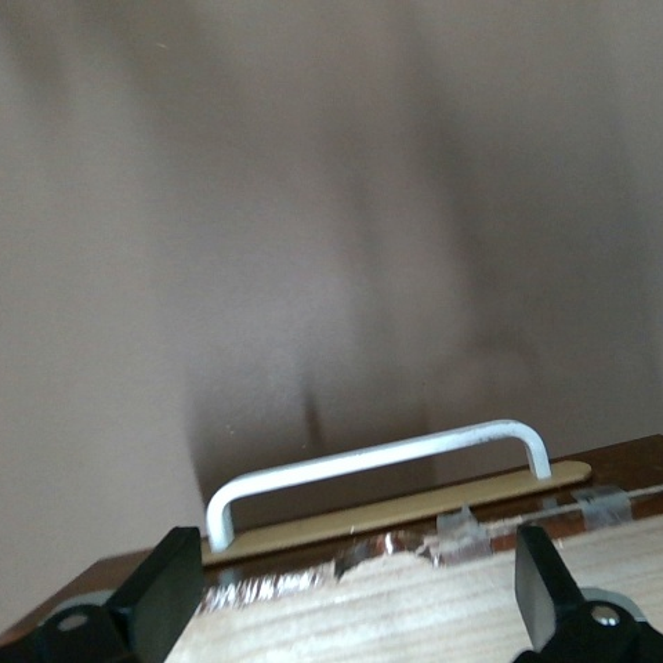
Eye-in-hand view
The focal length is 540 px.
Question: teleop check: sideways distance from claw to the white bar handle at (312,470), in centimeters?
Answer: left by 3.1 centimetres

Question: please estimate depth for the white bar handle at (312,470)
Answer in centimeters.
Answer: 27.4 centimetres

